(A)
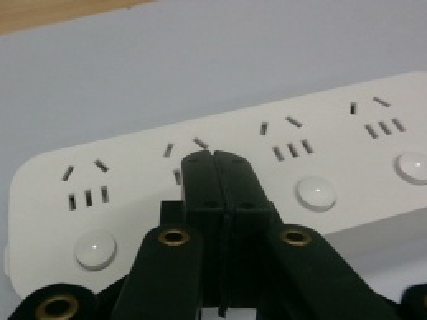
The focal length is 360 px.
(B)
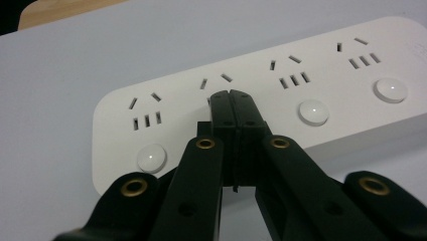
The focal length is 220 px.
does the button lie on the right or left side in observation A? Left.
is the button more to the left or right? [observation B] Right.
